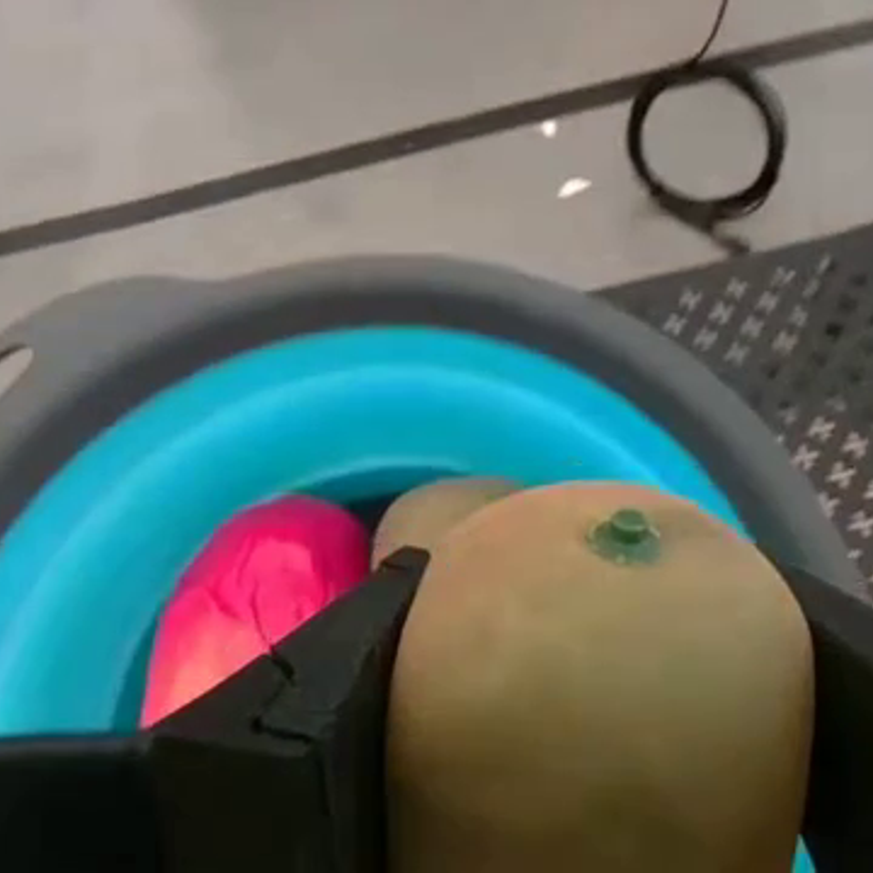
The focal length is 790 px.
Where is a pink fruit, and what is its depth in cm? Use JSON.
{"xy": [267, 602], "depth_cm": 17.8}
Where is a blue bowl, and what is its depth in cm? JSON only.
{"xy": [93, 525], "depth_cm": 18.9}
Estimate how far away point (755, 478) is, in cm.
15.2
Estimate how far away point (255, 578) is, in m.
0.182
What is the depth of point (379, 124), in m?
1.619
